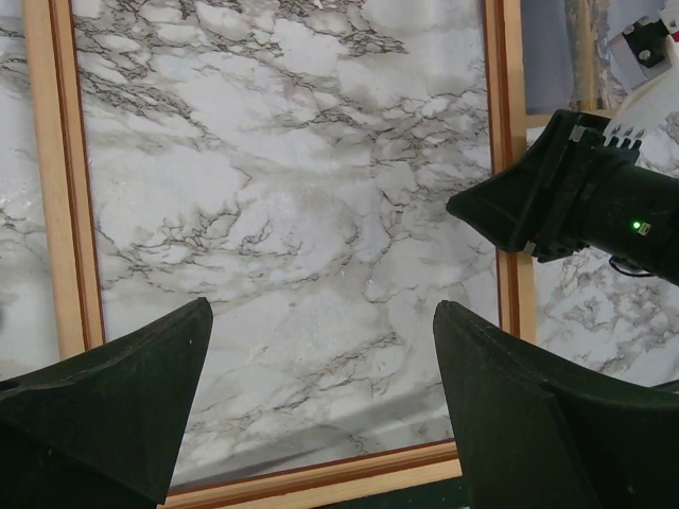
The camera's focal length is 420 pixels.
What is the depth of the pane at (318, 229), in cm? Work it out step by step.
Physical span ≈ 30.5 cm
Endpoints: (97, 244), (454, 220)
Span in the image = sqrt((454 - 97)^2 + (244 - 220)^2) = 358 px
Distance from the camera = focal length * physical span / span in the image = 420 * 30.5 / 358 = 35.8 cm
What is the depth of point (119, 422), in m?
0.088
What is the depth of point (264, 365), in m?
0.328
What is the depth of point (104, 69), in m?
0.275
